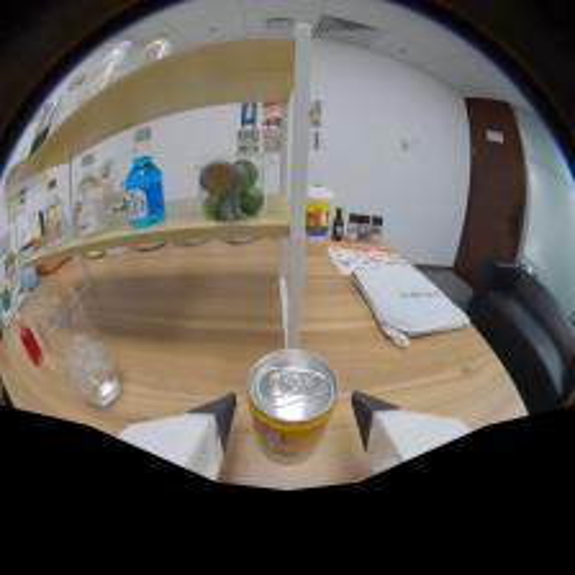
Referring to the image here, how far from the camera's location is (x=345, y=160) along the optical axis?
171.0 cm

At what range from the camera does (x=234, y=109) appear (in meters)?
1.40

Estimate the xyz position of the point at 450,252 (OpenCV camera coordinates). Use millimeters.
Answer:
(2064, -461, 2265)

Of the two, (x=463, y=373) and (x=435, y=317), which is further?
(x=435, y=317)

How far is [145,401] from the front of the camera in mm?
181

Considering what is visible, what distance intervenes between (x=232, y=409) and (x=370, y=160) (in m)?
2.18

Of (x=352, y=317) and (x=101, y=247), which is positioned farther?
(x=352, y=317)

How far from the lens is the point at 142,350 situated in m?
0.25

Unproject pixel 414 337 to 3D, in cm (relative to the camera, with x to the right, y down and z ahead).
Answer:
(18.5, 7.1, 28.5)

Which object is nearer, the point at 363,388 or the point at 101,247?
the point at 101,247

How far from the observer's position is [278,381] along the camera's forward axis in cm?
12.1

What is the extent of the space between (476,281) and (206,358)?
290.7cm

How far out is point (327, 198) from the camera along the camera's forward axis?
558 mm

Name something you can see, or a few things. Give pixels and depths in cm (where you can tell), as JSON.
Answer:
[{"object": "yellow can", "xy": [291, 409], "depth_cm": 10.5}, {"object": "clear glass", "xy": [91, 365]}, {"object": "blue bottle", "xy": [145, 193], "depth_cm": 15.4}, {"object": "wooden table", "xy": [193, 309], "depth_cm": 33.3}, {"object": "shelf", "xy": [193, 224], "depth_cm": 16.8}]

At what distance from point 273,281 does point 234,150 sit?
170.9 cm

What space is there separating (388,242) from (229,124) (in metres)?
1.92

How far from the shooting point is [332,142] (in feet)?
5.32

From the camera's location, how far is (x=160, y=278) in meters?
0.42
